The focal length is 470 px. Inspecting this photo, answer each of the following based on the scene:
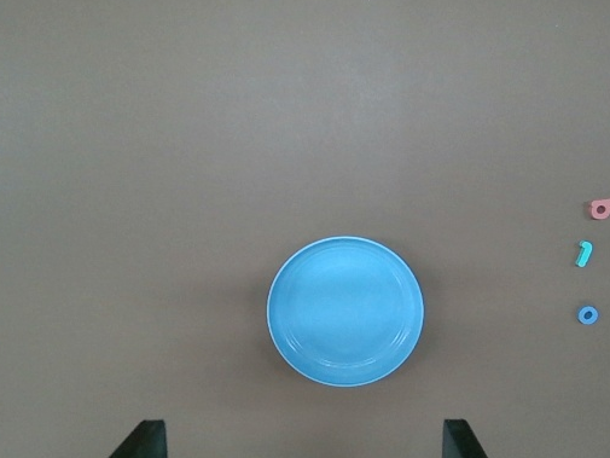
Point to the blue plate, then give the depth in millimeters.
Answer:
(344, 311), 604 millimeters

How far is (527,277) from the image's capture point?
587 millimetres

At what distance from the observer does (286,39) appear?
574 mm

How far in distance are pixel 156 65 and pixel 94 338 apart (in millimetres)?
364

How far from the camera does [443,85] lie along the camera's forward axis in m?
0.566

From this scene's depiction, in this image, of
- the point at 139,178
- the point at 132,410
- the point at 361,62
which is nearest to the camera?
the point at 361,62

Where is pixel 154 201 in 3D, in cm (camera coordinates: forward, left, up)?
(61.0, 19.1, 3.4)

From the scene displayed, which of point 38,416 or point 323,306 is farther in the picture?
point 38,416

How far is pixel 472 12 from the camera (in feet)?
1.815

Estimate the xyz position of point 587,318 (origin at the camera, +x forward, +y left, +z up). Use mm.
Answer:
(585, -372, -117)

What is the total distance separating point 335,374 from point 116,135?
16.09 inches

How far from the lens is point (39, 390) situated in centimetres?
65.4

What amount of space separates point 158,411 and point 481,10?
662 millimetres

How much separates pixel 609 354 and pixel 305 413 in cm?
41.9

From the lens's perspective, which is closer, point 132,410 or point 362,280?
point 362,280

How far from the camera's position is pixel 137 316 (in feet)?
2.070

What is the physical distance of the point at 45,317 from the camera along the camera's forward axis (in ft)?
2.101

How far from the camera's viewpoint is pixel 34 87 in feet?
1.979
